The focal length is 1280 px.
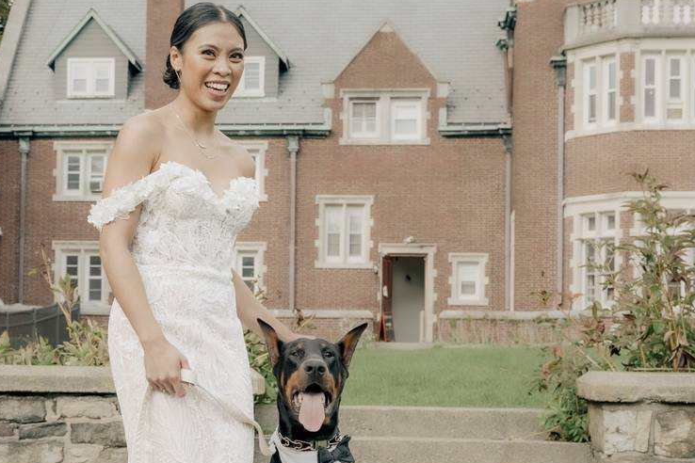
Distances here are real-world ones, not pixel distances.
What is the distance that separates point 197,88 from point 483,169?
26.8m

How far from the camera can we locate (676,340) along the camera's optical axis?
326 inches

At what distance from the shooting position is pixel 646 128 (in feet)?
86.6

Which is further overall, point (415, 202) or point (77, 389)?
point (415, 202)

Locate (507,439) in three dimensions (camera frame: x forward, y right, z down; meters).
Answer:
(9.26, 1.16, 1.50)

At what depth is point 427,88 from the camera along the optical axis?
1204 inches

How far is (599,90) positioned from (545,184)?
251cm

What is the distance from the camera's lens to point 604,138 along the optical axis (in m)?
26.9

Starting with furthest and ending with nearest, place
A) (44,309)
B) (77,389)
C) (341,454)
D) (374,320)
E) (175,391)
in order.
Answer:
(374,320), (44,309), (77,389), (341,454), (175,391)

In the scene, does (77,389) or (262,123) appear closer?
(77,389)

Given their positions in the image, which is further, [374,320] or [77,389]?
[374,320]

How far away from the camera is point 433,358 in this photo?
1615 cm

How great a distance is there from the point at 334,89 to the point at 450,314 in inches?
293

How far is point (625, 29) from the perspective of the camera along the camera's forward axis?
26301 mm

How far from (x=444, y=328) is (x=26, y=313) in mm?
8598

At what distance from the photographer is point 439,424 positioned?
9422 mm

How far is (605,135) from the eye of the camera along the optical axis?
26.9 meters

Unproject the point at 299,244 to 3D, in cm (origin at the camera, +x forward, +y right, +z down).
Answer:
(3119, -116, 31)

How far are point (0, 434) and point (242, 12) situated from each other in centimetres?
2526

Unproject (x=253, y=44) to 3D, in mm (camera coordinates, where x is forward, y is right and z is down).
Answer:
(32326, -2372, -4732)

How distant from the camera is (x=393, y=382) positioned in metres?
11.9

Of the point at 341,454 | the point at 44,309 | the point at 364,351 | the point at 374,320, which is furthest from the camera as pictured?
the point at 374,320

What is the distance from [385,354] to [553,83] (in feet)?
40.2
